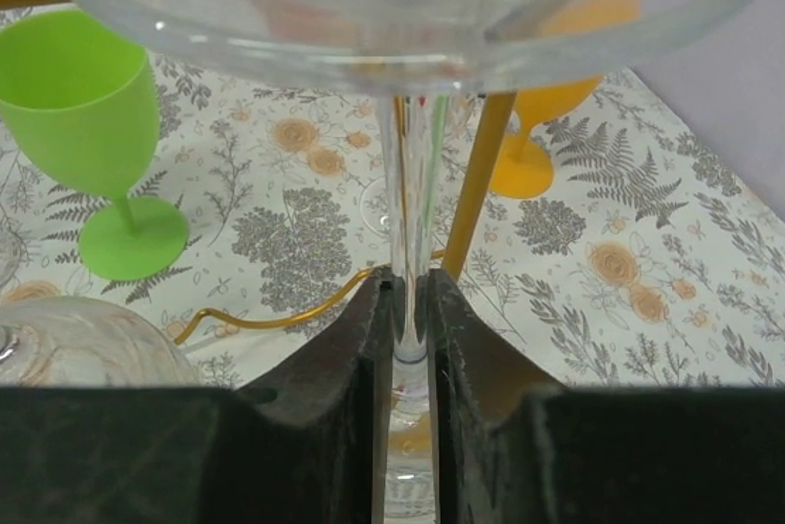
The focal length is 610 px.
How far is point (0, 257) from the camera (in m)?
0.422
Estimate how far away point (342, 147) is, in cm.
53.1
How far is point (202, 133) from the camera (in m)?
0.520
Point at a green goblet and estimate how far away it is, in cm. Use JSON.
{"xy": [65, 72], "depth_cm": 35.7}
